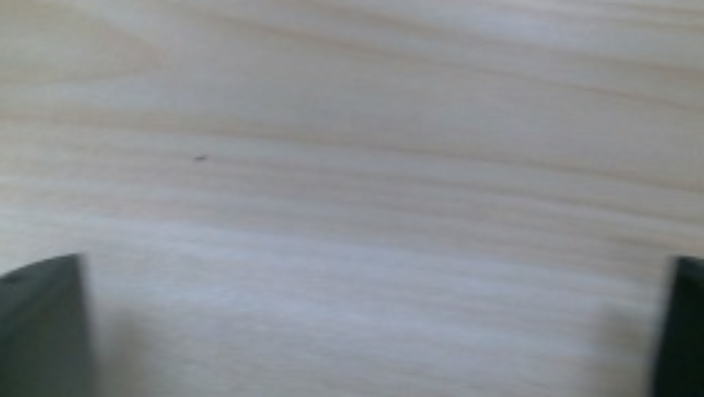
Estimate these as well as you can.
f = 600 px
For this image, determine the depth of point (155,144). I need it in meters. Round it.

around 0.12 meters

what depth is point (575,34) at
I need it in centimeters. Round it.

around 13 centimeters

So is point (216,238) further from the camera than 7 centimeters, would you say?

yes

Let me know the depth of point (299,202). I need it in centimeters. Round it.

around 11 centimeters

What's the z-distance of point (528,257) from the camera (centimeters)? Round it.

around 11 centimeters

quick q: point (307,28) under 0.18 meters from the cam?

yes

